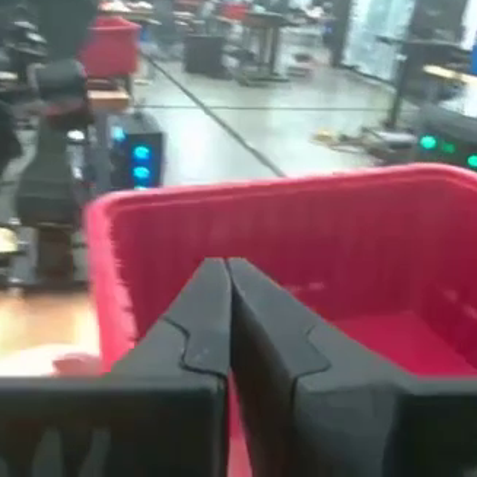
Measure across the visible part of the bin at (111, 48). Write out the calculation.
True span ≈ 26.1 cm
Opposite edges: (107, 75), (110, 16)
Apparent span = √((110 - 107)² + (75 - 16)²) = 59 px
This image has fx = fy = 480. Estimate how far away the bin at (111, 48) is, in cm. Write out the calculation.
Depth = focal length × true span / apparent span = 480 × 26.1 / 59 = 212.3 cm
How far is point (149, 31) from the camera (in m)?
5.649
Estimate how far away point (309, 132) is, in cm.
479.4
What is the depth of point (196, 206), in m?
0.512
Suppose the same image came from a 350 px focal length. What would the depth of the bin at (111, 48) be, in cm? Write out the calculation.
Depth = focal length × true span / apparent span = 350 × 26.1 / 59 = 154.8 cm
